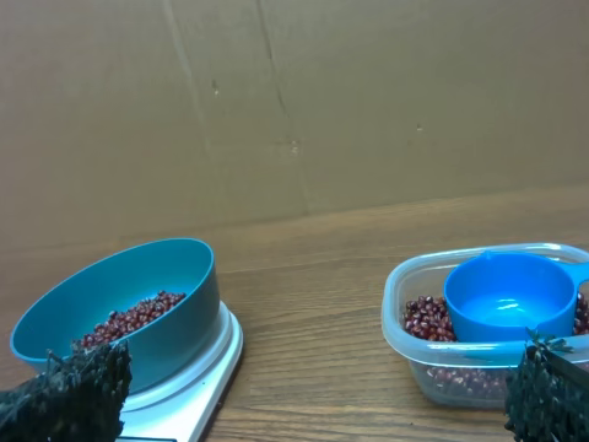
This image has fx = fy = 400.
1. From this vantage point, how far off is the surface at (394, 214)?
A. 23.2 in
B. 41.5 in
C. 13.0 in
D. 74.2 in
A
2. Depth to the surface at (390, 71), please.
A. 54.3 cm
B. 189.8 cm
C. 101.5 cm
A
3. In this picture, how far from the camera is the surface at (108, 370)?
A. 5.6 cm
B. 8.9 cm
B
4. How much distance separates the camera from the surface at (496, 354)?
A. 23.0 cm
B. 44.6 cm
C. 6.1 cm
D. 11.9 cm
A
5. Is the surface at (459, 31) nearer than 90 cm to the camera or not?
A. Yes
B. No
A
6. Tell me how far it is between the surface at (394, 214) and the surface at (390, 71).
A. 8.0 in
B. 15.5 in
A
